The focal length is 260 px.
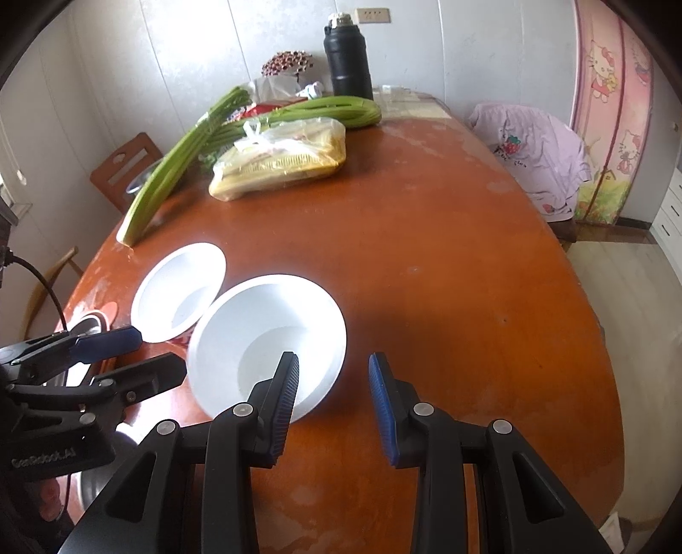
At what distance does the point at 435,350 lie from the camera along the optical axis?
0.187 metres

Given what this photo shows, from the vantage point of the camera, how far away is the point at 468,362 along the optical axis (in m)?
0.176

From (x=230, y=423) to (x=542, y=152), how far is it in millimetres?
1284

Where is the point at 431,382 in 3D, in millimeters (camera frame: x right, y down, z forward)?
(69, 65, 173)

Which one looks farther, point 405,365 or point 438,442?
point 405,365

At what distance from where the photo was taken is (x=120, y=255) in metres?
0.370

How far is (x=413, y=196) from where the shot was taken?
1.009ft

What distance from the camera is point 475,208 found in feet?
0.920

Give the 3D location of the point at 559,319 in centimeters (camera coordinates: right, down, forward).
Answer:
(20.5, 2.5, 17.6)

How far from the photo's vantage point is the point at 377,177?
34.8 centimetres

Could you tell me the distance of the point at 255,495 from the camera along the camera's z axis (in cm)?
13.8

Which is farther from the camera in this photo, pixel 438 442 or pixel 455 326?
pixel 455 326

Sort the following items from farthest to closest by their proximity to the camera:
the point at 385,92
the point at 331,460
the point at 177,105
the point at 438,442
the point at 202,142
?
the point at 177,105 > the point at 385,92 > the point at 202,142 > the point at 331,460 > the point at 438,442

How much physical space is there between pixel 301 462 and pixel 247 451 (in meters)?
0.113

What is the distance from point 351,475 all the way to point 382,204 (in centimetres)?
28.4

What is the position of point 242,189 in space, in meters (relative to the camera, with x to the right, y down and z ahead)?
(-0.138, -0.151, 0.350)

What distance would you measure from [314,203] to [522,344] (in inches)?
11.22

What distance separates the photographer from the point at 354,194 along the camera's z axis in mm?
327

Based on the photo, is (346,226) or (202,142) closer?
(346,226)

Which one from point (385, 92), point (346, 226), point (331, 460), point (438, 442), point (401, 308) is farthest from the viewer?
point (385, 92)

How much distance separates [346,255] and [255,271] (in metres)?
0.098

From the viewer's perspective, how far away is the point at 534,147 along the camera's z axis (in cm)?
74.4

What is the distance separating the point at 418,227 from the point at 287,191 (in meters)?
0.199
